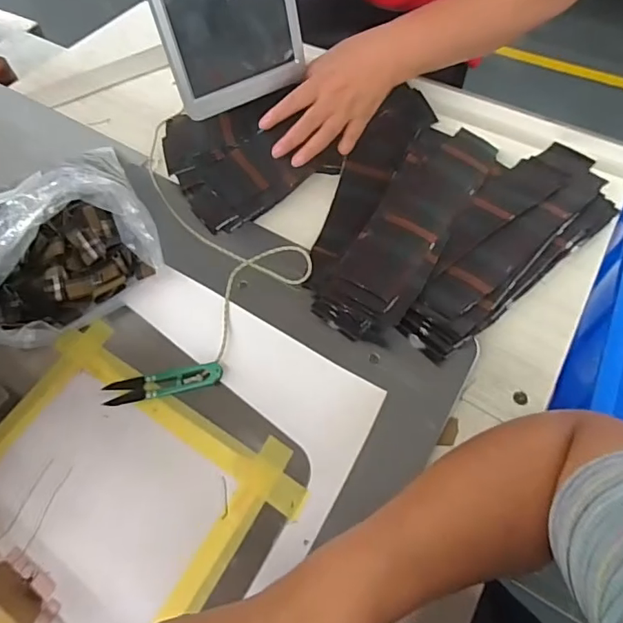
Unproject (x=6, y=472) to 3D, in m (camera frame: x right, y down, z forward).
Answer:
(-0.252, 0.128, 0.414)

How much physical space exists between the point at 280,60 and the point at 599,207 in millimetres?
381

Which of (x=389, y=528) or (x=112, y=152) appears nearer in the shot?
(x=389, y=528)

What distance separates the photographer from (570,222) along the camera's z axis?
1.714 feet

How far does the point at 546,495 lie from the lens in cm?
30.9

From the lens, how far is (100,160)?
0.541 m

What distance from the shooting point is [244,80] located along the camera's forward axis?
518 millimetres

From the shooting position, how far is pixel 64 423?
43.0 cm

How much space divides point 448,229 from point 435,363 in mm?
139

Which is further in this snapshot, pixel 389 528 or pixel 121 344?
pixel 121 344

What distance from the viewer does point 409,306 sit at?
0.462m

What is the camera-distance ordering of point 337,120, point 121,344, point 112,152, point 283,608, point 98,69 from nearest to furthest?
point 283,608
point 121,344
point 337,120
point 112,152
point 98,69

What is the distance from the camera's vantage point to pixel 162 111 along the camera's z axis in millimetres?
655

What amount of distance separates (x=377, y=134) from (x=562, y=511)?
1.480ft

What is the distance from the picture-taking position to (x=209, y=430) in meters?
0.431

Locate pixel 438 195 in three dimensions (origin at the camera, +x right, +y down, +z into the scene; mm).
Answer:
(136, -130, 537)

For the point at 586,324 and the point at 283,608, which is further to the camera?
the point at 586,324

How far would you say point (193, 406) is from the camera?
1.441 feet

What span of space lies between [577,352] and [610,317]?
0.049m

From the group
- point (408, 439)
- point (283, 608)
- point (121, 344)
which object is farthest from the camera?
point (121, 344)

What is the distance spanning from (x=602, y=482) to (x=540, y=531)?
0.051 metres

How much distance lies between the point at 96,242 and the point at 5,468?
0.215m

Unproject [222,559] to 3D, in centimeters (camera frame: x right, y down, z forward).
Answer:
(-6.7, 17.7, 38.6)
